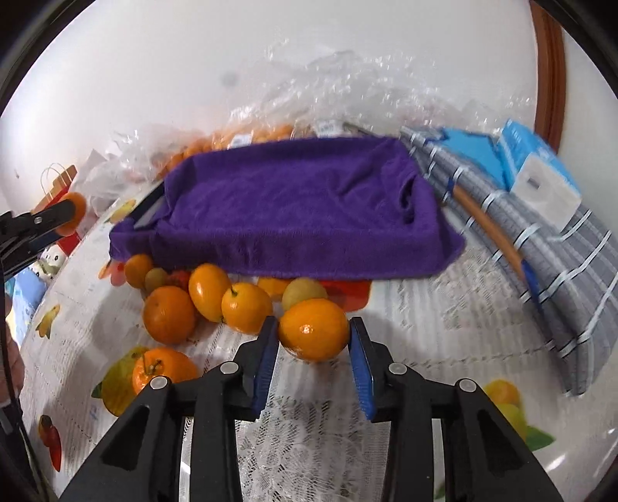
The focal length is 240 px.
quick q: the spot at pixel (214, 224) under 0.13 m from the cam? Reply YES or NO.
NO.
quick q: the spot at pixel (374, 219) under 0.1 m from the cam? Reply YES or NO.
NO.
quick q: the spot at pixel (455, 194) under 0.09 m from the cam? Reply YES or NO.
NO.
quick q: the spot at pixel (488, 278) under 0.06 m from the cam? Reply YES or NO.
NO.
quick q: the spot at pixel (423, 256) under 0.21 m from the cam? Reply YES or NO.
YES.
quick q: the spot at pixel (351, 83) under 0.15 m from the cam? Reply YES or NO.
NO.
